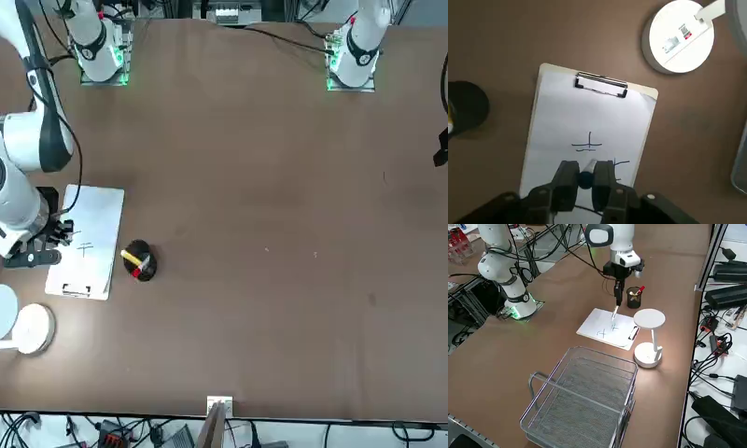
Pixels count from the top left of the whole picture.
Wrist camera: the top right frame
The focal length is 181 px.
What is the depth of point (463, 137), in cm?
31.5
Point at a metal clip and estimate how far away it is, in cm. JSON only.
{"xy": [601, 85], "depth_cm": 32.5}
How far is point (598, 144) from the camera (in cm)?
34.7
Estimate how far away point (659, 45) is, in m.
0.299
